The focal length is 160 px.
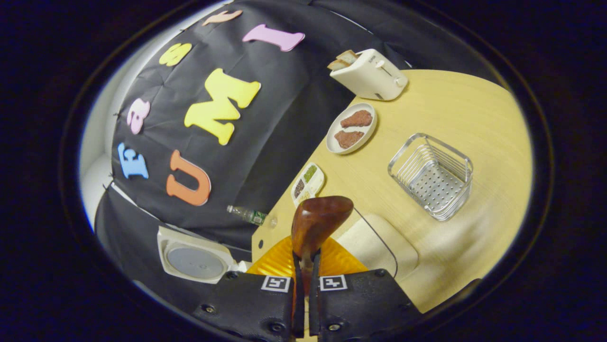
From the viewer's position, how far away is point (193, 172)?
659 mm

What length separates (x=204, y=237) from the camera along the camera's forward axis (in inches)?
29.93

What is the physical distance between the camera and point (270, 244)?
1.867 ft

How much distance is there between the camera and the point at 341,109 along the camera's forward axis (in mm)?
632

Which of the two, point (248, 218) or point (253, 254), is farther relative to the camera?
point (253, 254)

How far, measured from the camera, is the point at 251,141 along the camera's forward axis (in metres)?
0.647

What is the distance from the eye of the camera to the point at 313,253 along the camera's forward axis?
0.099 m

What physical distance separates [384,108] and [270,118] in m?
0.463

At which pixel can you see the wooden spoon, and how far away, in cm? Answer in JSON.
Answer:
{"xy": [318, 223], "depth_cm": 7.8}

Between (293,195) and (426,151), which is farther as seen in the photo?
(293,195)

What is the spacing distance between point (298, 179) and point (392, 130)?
0.410 m

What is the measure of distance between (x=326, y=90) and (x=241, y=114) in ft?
1.318

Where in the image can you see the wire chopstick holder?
(431,175)

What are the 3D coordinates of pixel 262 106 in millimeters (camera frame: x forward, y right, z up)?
(584, -183, 339)

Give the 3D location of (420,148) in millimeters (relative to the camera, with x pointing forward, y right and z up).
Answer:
(229, 226, 58)

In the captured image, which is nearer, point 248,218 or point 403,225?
point 403,225

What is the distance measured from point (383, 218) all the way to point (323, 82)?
64.9cm

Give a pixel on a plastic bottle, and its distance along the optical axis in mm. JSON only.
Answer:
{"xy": [246, 215], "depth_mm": 563}

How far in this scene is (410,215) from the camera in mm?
205

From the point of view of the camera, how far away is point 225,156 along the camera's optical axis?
2.161 ft
